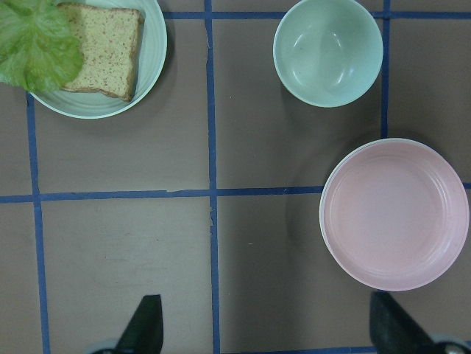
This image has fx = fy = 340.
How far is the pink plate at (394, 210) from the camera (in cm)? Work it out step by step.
Actual span: about 21.0 cm
Edges: (341, 161), (448, 268)
Span in the image = sqrt((448 - 341)^2 + (268 - 161)^2) = 151 px
Distance from the camera = focal length * actual span / span in the image = 340 * 21.0 / 151 = 47.3 cm
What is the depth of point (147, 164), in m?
0.471
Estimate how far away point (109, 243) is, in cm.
47.7
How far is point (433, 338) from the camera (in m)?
0.510
